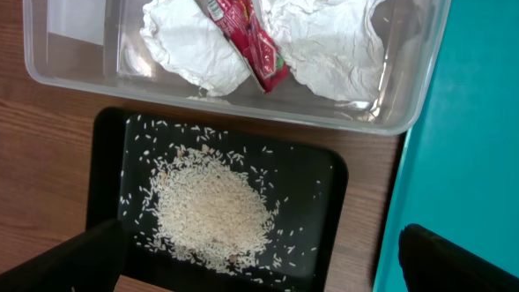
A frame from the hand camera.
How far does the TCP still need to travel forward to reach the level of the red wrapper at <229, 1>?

226 millimetres.

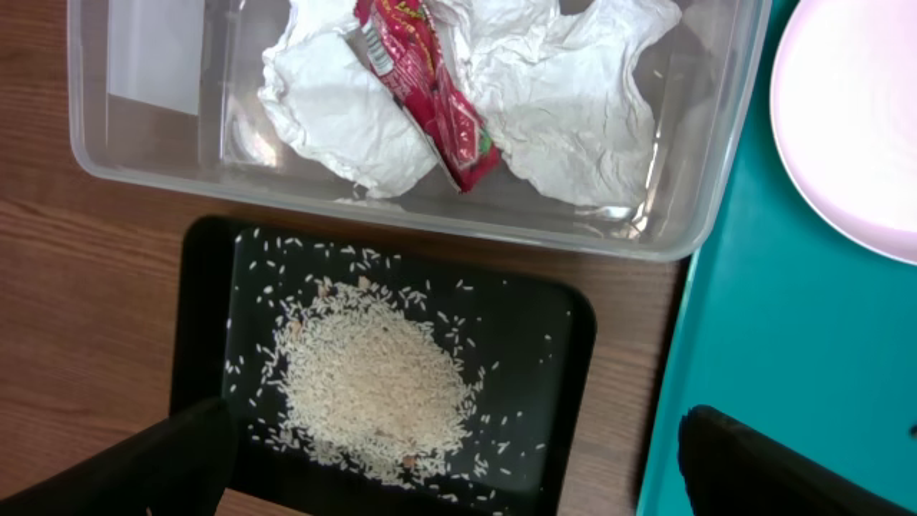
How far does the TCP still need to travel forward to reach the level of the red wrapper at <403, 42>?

226 millimetres.

